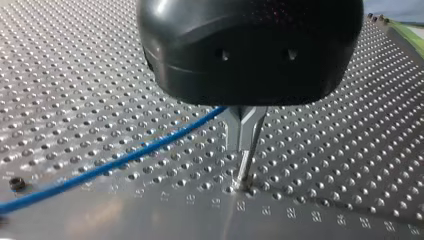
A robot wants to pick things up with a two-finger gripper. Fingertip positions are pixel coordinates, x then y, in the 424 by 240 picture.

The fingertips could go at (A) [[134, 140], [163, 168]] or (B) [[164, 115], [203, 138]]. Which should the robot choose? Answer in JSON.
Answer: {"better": "A", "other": "finger_hits_object"}

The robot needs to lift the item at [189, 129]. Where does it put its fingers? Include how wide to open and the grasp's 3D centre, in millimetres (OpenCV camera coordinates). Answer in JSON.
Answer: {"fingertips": [[133, 147], [150, 167]], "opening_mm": 30, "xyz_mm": [-64, 24, 262]}

